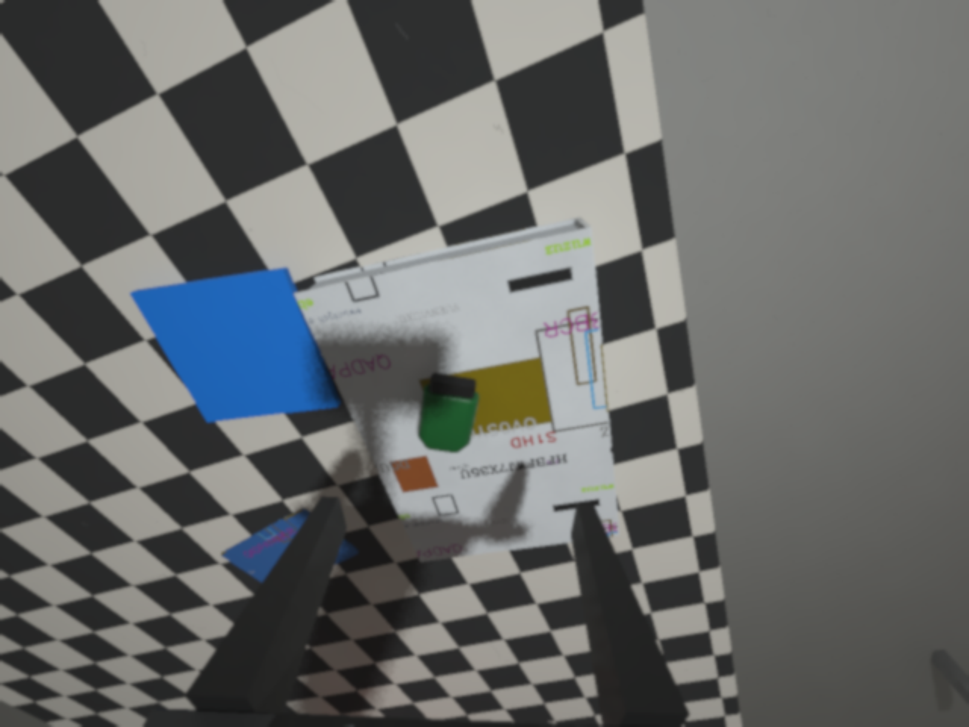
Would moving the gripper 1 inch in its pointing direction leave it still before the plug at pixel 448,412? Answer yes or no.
yes

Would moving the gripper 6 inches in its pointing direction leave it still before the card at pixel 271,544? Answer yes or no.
no

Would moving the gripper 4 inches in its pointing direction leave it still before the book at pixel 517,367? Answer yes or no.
no

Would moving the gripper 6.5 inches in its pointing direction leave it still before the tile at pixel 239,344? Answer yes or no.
no

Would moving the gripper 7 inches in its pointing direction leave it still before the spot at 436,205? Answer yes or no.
no

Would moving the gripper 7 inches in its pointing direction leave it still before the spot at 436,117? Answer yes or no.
no

